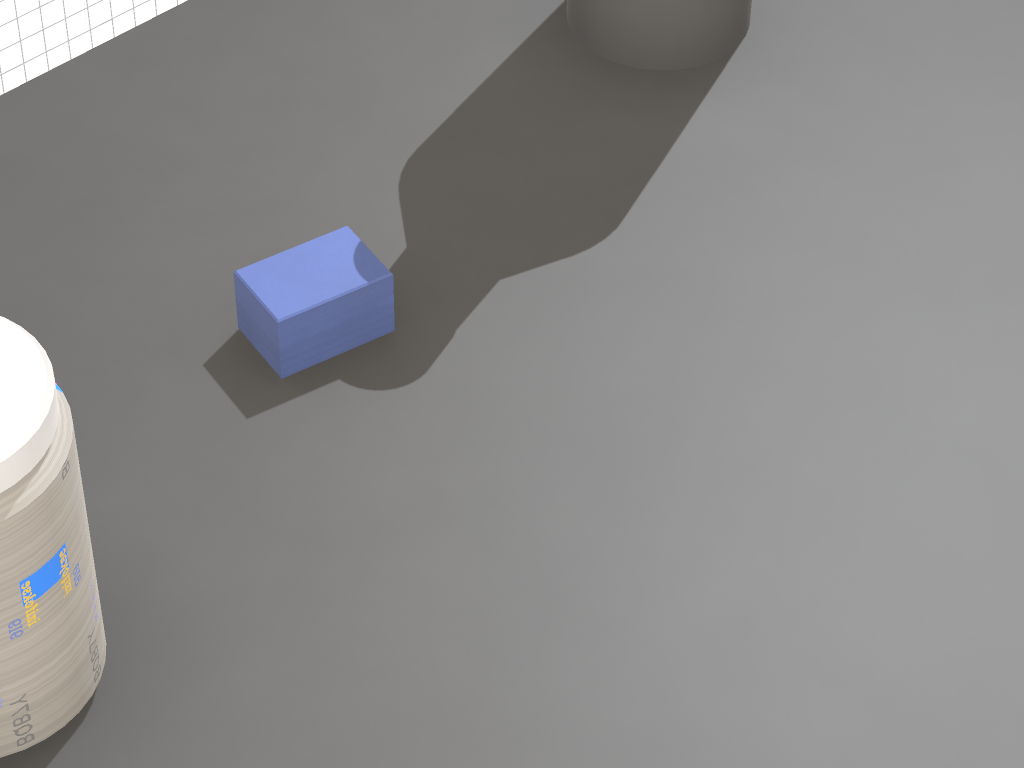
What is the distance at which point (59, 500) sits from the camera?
74.8 cm

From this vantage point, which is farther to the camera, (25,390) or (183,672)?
(183,672)

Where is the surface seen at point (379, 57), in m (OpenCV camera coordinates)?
(-0.054, -0.132, 1.057)

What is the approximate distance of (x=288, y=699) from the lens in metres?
0.82

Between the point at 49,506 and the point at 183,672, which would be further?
the point at 183,672

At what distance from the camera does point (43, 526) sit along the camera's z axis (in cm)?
74.4

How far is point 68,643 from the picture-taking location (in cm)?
78.2

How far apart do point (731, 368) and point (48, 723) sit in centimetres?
27.8

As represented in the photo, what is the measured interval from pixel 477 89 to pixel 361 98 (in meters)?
0.05

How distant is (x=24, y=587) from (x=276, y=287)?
196 mm

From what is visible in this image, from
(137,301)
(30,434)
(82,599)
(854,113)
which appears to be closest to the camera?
(30,434)

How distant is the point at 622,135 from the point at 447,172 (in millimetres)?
72

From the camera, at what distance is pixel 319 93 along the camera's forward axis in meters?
1.04

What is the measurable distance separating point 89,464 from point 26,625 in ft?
0.45

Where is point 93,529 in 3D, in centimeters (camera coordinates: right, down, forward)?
(-13.9, 4.8, 86.8)

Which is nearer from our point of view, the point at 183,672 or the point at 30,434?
the point at 30,434

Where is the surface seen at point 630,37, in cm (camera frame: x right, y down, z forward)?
(4.7, -13.9, 104.4)

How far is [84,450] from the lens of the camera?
0.90m

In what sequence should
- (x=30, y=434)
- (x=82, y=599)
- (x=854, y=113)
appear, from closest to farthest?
1. (x=30, y=434)
2. (x=82, y=599)
3. (x=854, y=113)

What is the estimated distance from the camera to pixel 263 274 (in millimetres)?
918

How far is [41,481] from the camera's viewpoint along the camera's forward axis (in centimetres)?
73.8

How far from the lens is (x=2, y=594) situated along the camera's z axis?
2.450 ft

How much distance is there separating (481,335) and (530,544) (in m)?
0.10
